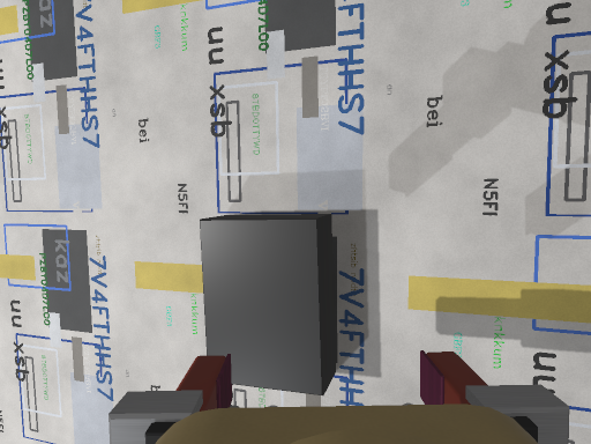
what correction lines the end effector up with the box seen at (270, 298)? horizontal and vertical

Left: 2.5 cm, then up: 1.5 cm.

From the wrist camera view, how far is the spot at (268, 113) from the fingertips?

15.2 cm.

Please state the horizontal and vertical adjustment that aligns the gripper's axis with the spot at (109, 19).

Left: 13.6 cm, then up: 18.6 cm.

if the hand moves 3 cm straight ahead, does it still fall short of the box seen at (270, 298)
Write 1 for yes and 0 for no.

1

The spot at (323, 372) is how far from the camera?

22.0 cm.

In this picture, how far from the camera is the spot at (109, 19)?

27.6 cm.

